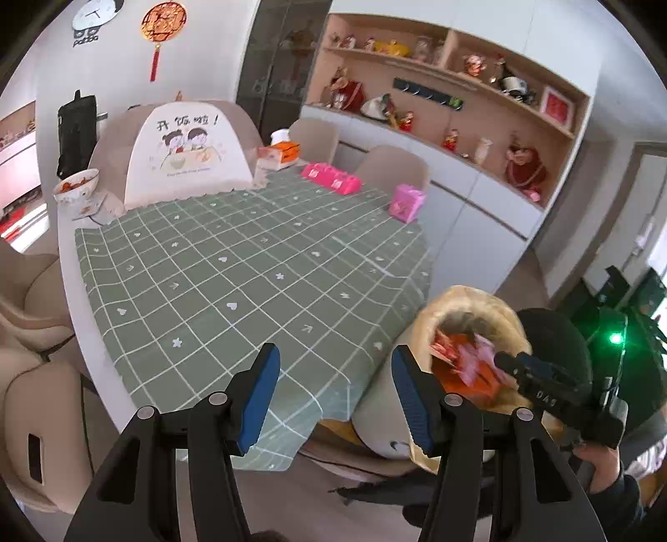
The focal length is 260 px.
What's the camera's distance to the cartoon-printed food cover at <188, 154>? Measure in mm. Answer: I'd estimate 514 mm.
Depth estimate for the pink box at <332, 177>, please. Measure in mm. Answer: About 750 mm from the camera.
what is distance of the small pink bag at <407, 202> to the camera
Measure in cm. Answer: Depth: 66.7 cm.
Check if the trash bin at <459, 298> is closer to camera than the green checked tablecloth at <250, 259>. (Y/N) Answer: Y.
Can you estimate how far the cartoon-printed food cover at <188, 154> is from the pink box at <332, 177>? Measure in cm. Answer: About 43.2 cm apart.
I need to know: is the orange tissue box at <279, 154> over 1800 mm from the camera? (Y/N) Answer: N.
